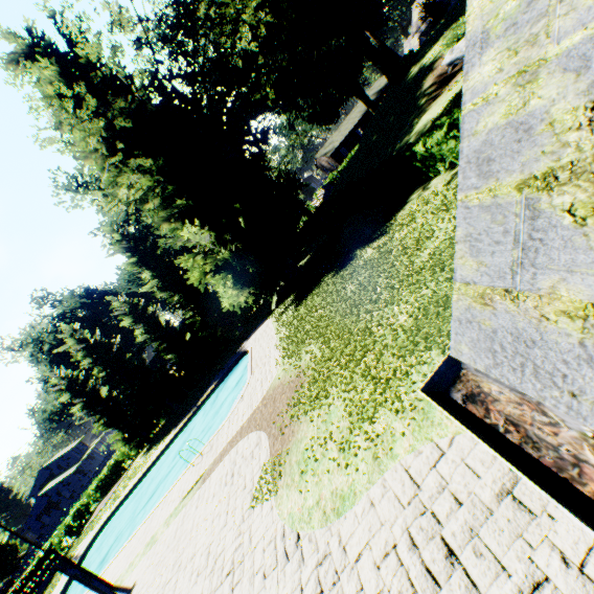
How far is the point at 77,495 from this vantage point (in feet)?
199

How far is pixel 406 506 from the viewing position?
17.8 feet

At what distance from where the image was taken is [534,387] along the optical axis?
96 centimetres

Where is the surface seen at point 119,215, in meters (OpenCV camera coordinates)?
(-19.46, -8.93, 35.87)

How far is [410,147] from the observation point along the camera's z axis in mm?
14750

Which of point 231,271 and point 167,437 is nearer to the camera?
point 231,271

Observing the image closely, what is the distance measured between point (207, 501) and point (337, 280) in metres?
10.8

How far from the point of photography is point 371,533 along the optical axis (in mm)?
5611

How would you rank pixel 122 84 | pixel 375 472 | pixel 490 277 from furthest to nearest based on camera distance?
pixel 122 84 → pixel 375 472 → pixel 490 277

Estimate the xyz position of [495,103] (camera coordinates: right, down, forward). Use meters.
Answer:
(0.64, -0.63, 1.07)

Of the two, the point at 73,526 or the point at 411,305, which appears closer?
the point at 411,305

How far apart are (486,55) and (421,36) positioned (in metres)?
90.7

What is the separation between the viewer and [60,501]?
65683 mm

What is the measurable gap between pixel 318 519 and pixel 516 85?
7.76 meters

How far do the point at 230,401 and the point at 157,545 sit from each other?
13.9m

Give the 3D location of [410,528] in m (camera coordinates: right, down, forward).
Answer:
(1.66, 3.40, 5.11)

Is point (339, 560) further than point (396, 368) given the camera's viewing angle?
No

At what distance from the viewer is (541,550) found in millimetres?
3729

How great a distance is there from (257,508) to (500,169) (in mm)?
10107

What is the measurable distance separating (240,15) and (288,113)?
21767mm

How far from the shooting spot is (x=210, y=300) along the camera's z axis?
35.2 m

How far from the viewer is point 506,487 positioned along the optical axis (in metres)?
4.40

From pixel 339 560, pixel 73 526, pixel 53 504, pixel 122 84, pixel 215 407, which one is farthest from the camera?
pixel 53 504
